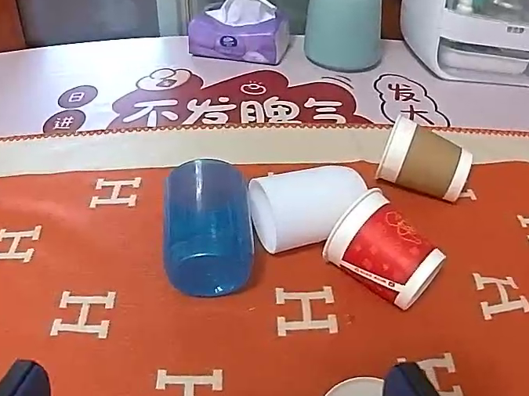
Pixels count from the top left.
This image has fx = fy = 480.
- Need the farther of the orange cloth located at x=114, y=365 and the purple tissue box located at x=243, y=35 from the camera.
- The purple tissue box, I'd say.
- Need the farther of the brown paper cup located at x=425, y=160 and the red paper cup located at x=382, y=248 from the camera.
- The brown paper cup, I'd say.
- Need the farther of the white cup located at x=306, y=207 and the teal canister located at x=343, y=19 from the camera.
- The teal canister, I'd say.
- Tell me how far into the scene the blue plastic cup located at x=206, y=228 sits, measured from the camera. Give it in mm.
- The blue plastic cup located at x=206, y=228 sits about 364 mm away.
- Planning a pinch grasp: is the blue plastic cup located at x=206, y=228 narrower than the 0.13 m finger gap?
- yes
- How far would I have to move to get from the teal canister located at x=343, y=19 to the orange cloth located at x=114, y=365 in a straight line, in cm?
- About 54.2 cm.
